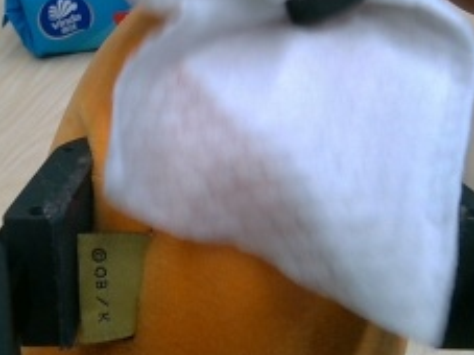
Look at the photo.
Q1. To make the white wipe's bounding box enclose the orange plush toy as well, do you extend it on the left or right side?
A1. left

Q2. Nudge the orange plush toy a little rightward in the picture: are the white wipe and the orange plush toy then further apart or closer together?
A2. closer together

